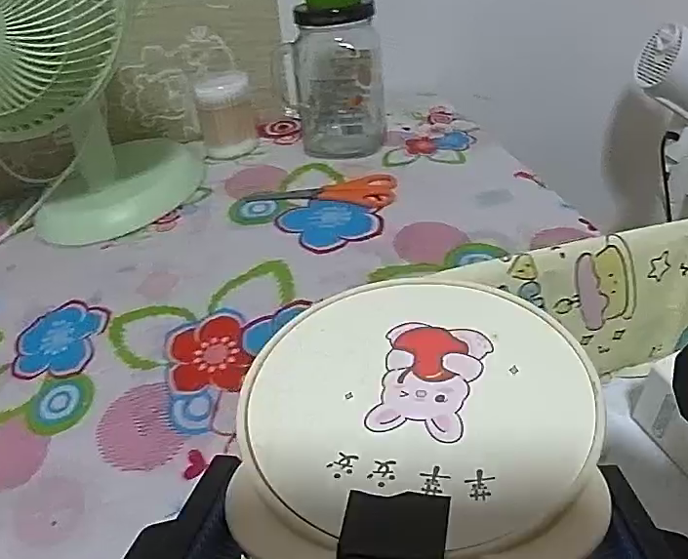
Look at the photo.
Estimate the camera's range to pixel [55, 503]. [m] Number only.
0.277

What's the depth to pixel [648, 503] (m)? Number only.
0.229

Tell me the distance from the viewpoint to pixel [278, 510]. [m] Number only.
0.098

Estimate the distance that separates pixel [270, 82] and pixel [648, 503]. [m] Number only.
0.556

